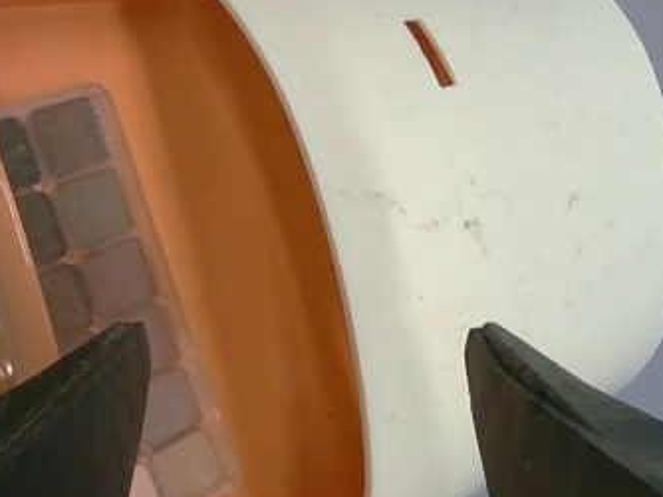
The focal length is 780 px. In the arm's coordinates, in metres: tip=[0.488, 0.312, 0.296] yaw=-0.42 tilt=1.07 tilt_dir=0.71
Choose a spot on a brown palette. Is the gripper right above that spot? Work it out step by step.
Brown palette: at (88, 253)
Where the gripper would land: (110, 318)
Offset right in the picture ≈ -0.008 m
Offset up in the picture ≈ 0.018 m
Picture right, in the arm's axes = (cos(yaw), sin(yaw)) = (cos(-0.42), sin(-0.42)) = (0.913, -0.408)
Picture up, in the arm's axes = (-sin(yaw), cos(yaw)) = (0.408, 0.913)
Move = offset right × picture right + offset up × picture up = -0.008 × (0.913, -0.408) + 0.018 × (0.408, 0.913) = (0.000, 0.020) m
New position = tip + move = (0.488, 0.312) + (0.000, 0.020) = (0.488, 0.332) m
Distance to move = √(0.000² + 0.020²) = 0.02000 m
Lined up (within 0.02 m)? 0.02000 ≥ 0.02, so no
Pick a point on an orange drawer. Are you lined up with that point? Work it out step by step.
Orange drawer: at (237, 213)
Where the gripper would land: (110, 318)
Offset right in the picture ≈ 0.044 m
Offset up in the picture ≈ 0.033 m
Picture right, in the arm's axes = (cos(yaw), sin(yaw)) = (cos(-0.42), sin(-0.42)) = (0.913, -0.408)
Picture up, in the arm's axes = (-sin(yaw), cos(yaw)) = (0.408, 0.913)
Move = offset right × picture right + offset up × picture up = 0.044 × (0.913, -0.408) + 0.033 × (0.408, 0.913) = (0.054, 0.012) m
New position = tip + move = (0.488, 0.312) + (0.054, 0.012) = (0.542, 0.324) m
Distance to move = √(0.054² + 0.012²) = 0.055 m
Lined up (within 0.02 m)? 0.055 ≥ 0.02, so no
